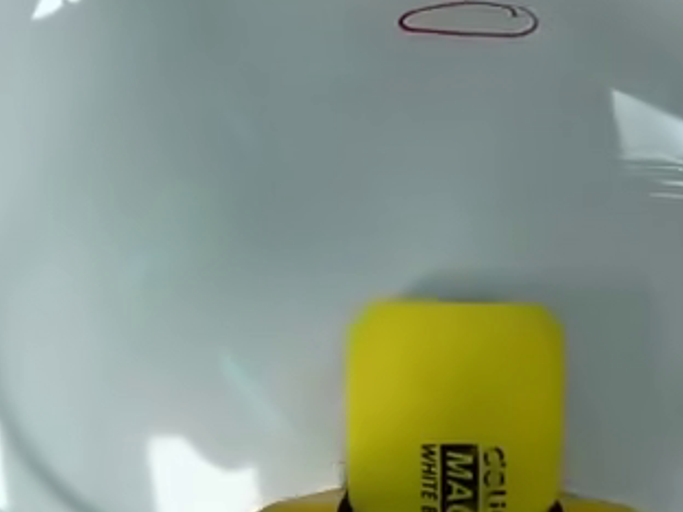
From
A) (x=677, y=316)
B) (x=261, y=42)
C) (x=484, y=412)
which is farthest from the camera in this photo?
(x=261, y=42)

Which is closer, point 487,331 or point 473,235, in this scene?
point 487,331

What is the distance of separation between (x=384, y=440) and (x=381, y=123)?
98 millimetres

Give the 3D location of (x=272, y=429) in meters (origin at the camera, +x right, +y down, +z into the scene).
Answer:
(-0.021, 0.049, 0.125)

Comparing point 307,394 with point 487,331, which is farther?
point 307,394

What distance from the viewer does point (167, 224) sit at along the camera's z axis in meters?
0.146

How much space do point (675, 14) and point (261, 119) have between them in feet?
0.589

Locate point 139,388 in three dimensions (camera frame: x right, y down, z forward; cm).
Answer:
(-6.7, 3.9, 13.4)

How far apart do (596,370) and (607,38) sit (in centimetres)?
12.7

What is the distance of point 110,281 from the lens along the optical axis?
145 millimetres

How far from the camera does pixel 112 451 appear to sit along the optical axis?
130mm

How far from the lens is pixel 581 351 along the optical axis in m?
0.117

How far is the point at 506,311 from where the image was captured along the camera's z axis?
92 mm

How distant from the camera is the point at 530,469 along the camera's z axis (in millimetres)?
82

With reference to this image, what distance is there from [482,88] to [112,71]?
15.1 centimetres

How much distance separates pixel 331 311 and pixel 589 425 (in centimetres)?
8.2

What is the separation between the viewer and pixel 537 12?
0.150 m

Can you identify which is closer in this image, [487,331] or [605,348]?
[487,331]

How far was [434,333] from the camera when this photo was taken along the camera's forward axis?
0.306 feet

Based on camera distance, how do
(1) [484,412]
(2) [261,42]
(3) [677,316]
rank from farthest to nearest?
(2) [261,42] > (3) [677,316] > (1) [484,412]

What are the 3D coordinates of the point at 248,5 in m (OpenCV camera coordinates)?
(-0.043, -0.102, 0.168)

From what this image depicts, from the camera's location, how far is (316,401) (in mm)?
125

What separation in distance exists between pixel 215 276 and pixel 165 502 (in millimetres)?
73
